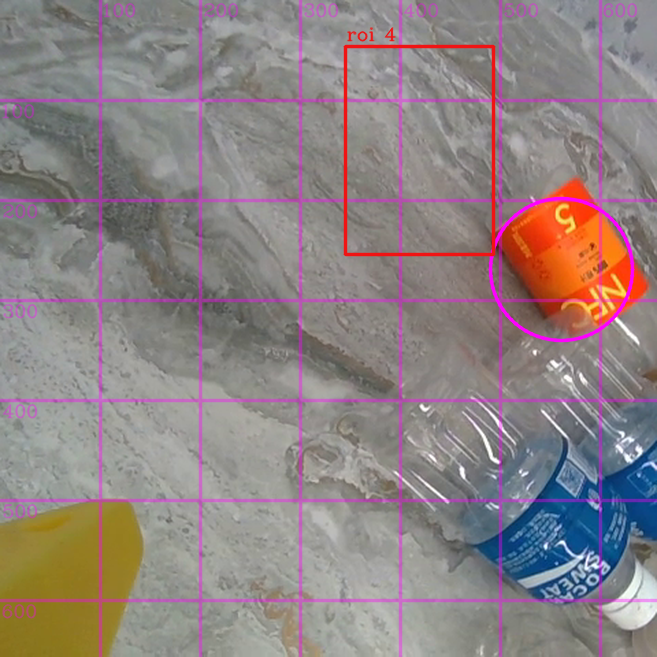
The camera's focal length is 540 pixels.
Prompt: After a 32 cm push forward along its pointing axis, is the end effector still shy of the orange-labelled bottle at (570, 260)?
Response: no

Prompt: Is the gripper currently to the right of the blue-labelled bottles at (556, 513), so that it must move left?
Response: no

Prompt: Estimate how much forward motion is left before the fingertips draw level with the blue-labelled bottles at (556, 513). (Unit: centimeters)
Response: 10.4 cm

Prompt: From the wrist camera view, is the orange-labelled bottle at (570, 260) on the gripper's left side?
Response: no

